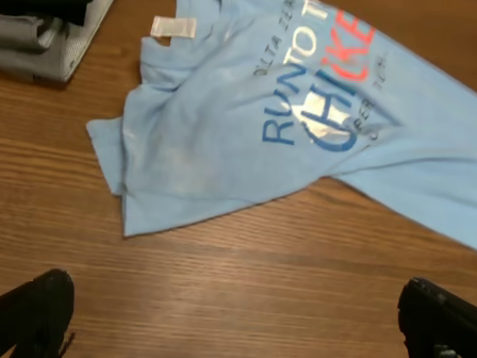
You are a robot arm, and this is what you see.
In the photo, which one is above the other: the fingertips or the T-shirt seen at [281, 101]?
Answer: the T-shirt seen at [281, 101]
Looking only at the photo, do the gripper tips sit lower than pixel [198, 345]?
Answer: no
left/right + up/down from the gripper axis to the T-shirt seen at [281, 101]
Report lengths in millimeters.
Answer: right: 45 millimeters, then down: 26 millimeters
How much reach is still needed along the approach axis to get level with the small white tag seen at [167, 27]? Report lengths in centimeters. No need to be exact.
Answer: about 34 centimeters
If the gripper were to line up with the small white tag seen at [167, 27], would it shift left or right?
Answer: left
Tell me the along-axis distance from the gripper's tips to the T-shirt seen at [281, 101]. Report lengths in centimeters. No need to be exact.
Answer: about 29 centimeters
